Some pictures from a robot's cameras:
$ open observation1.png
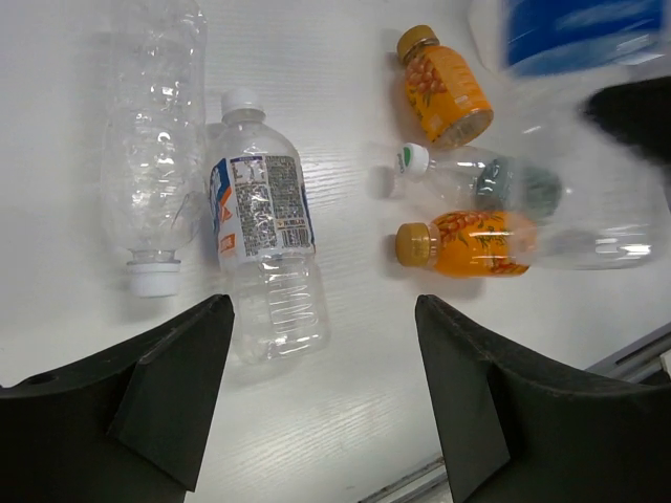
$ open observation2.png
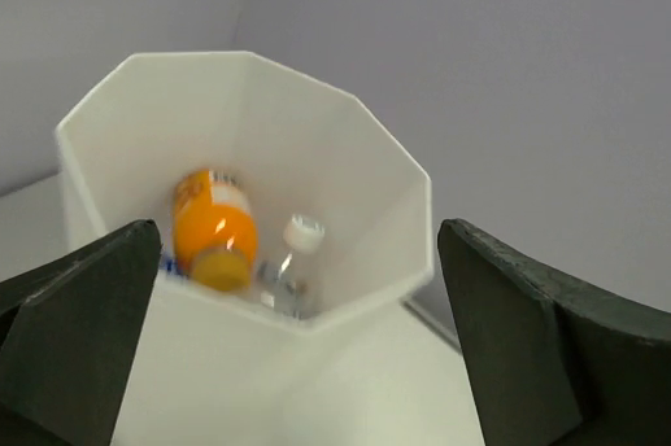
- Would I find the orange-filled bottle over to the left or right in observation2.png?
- Left.
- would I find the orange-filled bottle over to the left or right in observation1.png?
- Right.
